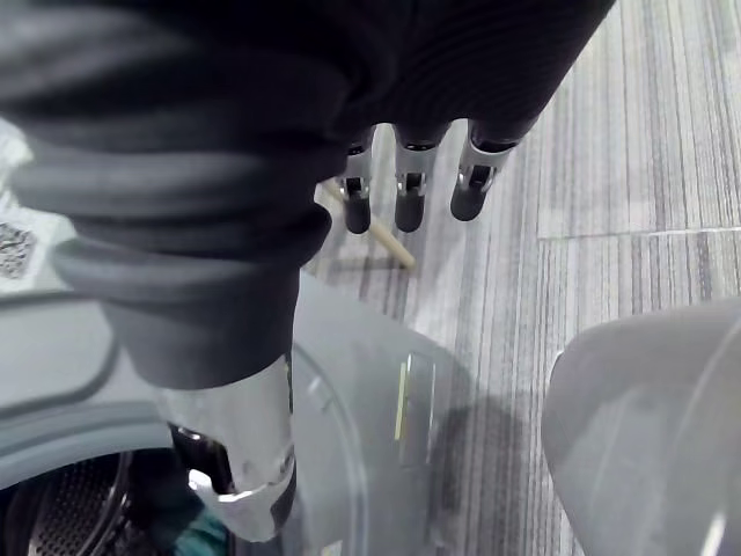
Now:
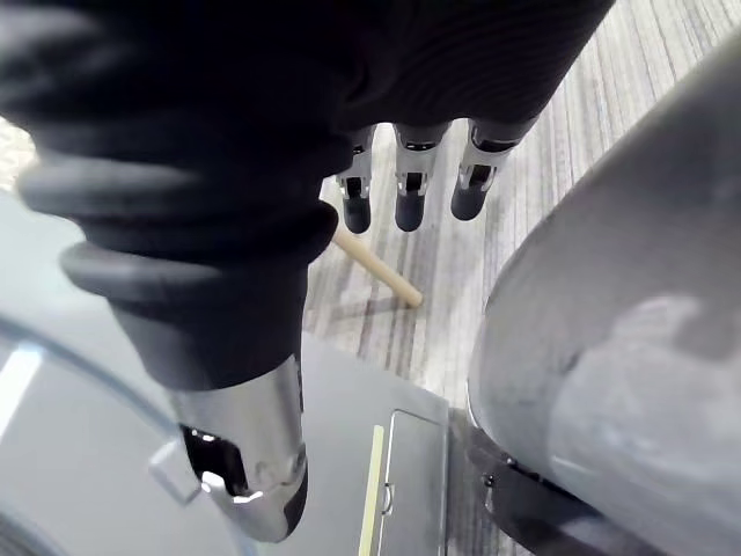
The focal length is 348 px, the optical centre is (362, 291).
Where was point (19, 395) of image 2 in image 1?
hidden
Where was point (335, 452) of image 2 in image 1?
[389, 379]
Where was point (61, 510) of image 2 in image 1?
[300, 418]
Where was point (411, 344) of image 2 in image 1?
[405, 297]
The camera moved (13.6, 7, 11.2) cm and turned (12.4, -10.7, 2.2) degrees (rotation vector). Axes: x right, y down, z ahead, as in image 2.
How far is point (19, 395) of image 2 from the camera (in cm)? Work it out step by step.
Match in image 1: hidden, so can't triangulate
Estimated depth ≈ 14.7 cm
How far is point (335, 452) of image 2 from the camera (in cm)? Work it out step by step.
Match in image 1: (389, 379)
Lens distortion: small
Without the rotation = (389, 379) rotated by (-12.4, 10.7, -2.2) degrees = (467, 468)
Parallax in x = 467 - 335 = 132 px
Pixels from centre = 467 - 362 = 105 px
Depth = (focal length × move right - pixels from centre × move ahead) / parallax = (348 × 13.6 - 105 × 11.2) / 132 = (4732.8 - 1176) / 132 = 3556.8 / 132 = 26.9 cm
